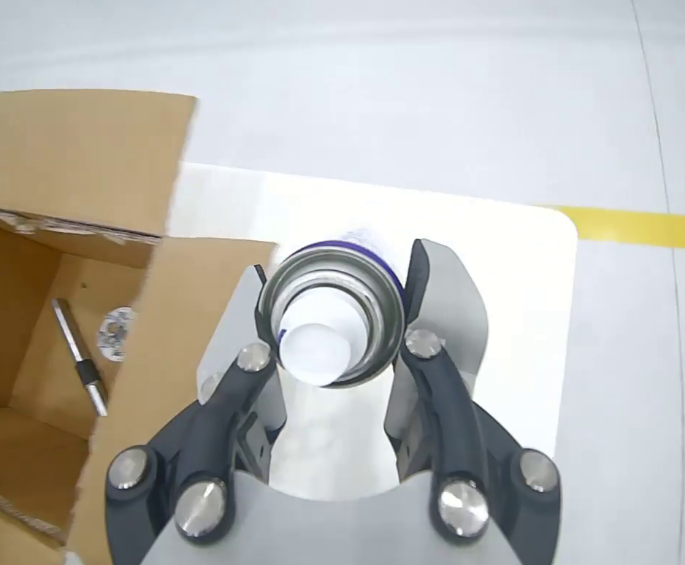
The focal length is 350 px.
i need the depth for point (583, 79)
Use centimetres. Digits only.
99.0
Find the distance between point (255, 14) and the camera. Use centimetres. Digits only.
133.8
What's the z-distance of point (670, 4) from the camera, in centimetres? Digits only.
99.1
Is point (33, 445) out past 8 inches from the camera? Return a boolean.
true
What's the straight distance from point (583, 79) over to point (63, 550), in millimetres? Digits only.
1441
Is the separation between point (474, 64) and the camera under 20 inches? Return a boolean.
false
